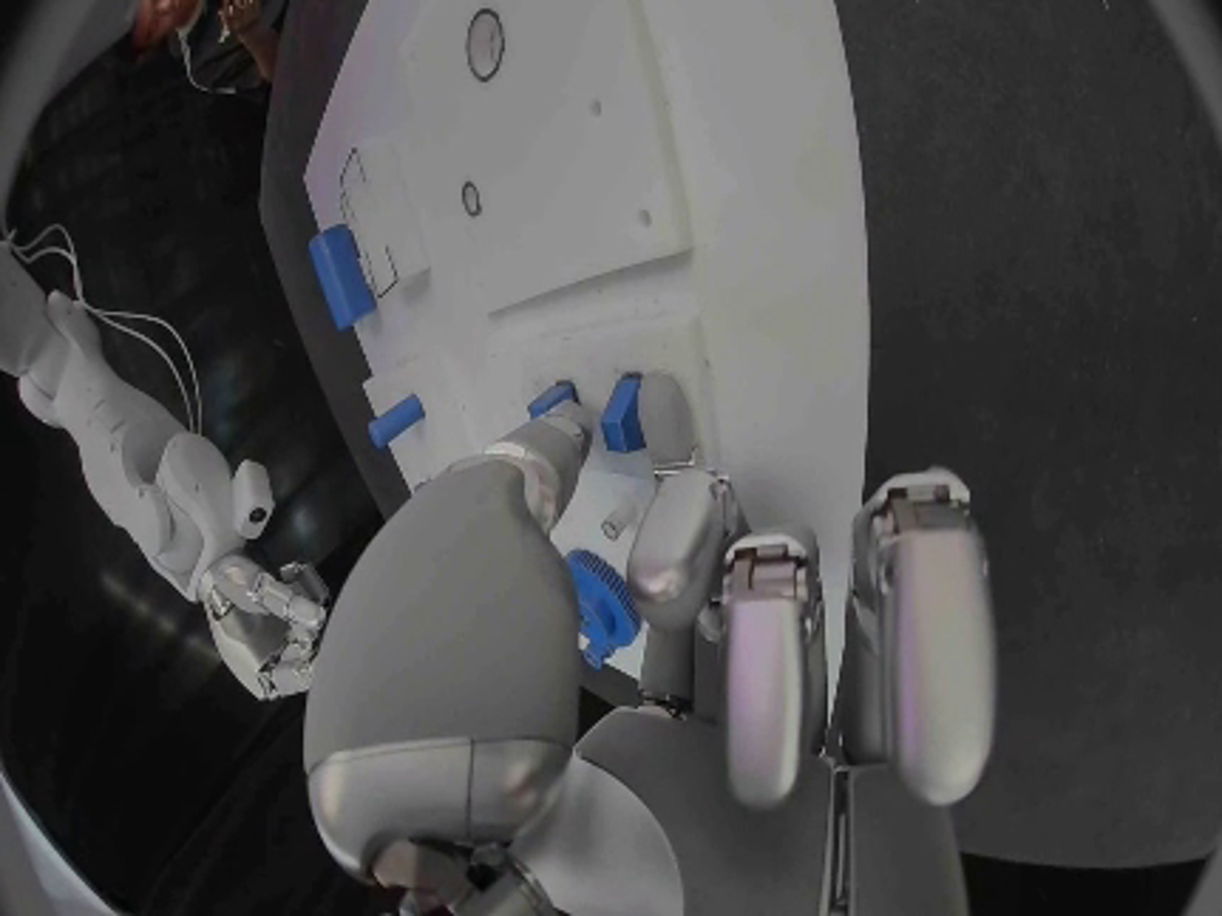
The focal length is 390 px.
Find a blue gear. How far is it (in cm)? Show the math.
Pixel: (608, 616)
Opposite edges: (597, 555), (615, 650)
Span in pixels = sqrt((615 - 597)^2 + (650 - 555)^2) = 97 px
Physical span: about 5.9 cm
Depth = focal length * physical span / span in pixels = 390 * 5.9 / 97 = 23.7 cm
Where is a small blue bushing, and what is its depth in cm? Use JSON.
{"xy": [333, 250], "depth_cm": 20.9}
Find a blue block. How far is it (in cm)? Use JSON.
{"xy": [622, 426], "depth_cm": 12.8}
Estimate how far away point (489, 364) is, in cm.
18.1
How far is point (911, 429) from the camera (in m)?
0.10
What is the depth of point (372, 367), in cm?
30.4
